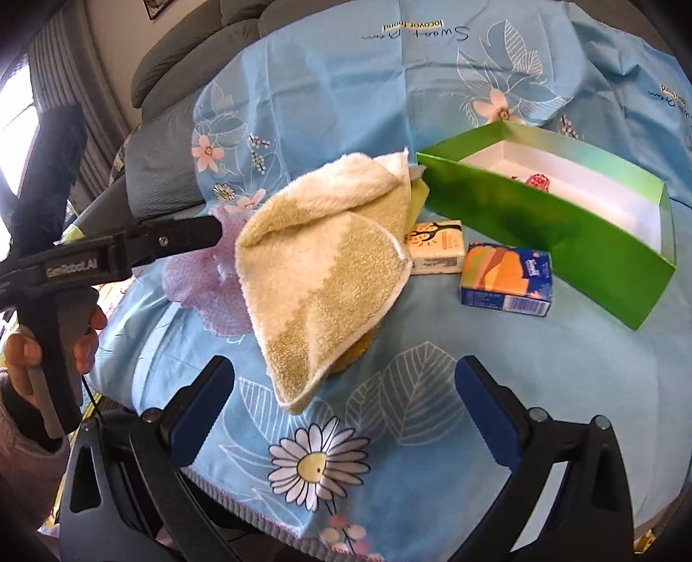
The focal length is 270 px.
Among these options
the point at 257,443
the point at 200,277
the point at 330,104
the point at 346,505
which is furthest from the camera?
the point at 330,104

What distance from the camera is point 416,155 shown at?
0.250 m

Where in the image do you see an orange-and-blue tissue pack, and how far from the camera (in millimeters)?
[506, 279], 163 millimeters

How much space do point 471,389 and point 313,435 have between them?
111mm

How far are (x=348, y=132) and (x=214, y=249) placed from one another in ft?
1.028

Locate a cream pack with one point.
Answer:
(434, 247)

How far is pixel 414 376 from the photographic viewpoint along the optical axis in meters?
0.161

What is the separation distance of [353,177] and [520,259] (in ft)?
0.452

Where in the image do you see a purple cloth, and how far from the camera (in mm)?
(207,281), 205 mm

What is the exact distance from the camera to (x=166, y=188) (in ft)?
1.900

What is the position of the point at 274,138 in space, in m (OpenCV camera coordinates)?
(-0.143, -0.282, 0.452)

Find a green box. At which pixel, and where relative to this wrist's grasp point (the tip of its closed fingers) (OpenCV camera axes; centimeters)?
[540,234], offset (15.7, -7.6, 4.3)

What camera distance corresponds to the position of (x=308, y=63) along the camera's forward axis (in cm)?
34.5

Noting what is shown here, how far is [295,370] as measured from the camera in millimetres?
155

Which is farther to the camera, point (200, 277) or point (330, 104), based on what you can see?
point (330, 104)

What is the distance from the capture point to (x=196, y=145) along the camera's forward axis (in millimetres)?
475

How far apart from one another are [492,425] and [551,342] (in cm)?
11.9

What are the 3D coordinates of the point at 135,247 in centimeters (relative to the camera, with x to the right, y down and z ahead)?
(-8.2, -1.3, 7.8)

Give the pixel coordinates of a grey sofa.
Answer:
(181, 56)

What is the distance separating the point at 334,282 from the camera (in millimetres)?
185

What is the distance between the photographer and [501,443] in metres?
0.062

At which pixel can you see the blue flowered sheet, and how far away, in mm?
(432, 389), 151 mm

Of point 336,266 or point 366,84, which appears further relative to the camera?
point 366,84
